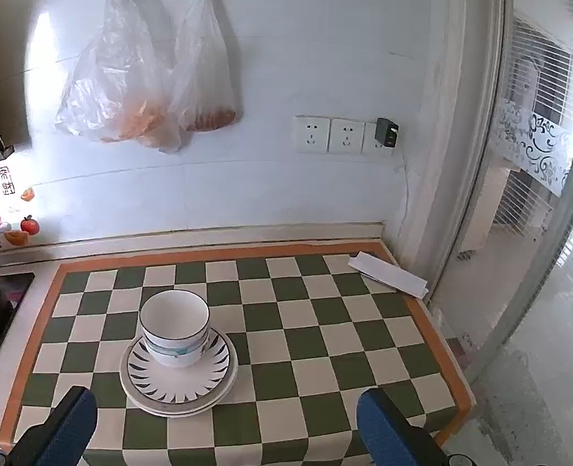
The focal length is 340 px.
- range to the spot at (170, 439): 44.1 cm
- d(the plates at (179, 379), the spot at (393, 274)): 56.4 cm
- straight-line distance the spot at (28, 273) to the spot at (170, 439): 65.5 cm
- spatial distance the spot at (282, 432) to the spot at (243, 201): 56.6 cm
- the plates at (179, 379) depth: 51.7 cm
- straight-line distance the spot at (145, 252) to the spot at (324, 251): 48.0 cm
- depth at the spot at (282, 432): 47.9 cm
